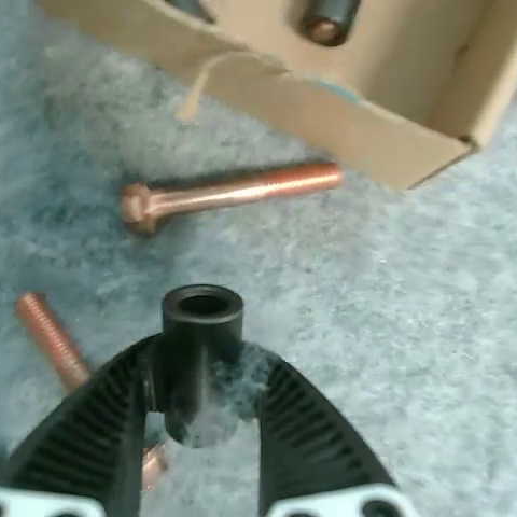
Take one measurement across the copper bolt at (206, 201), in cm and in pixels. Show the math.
Real size ≈ 7.5 cm
Edges: (122, 211), (337, 186)
Apparent size = √((337 − 122)² + (211 − 186)²) = 216 px
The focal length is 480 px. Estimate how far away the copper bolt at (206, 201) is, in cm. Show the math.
Distance from the camera = focal length × real size ÷ apparent size = 480 × 7.5 ÷ 216 = 16.7 cm
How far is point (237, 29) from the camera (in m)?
0.176
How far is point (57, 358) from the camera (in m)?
0.159
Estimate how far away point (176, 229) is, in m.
0.171
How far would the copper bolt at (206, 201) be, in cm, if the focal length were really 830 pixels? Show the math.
Distance from the camera = focal length × real size ÷ apparent size = 830 × 7.5 ÷ 216 = 28.8 cm
